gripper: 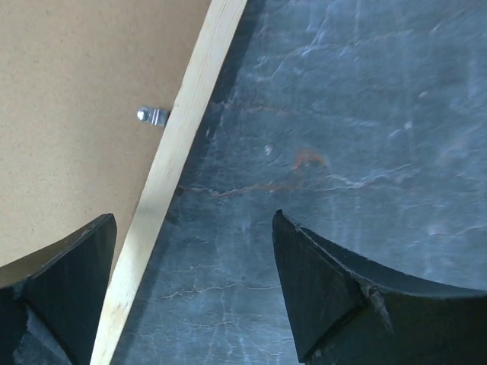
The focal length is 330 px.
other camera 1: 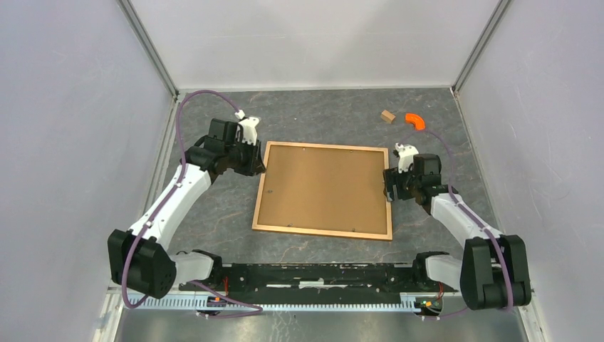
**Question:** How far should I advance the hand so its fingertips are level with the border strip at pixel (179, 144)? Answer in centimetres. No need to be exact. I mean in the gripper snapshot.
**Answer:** 3

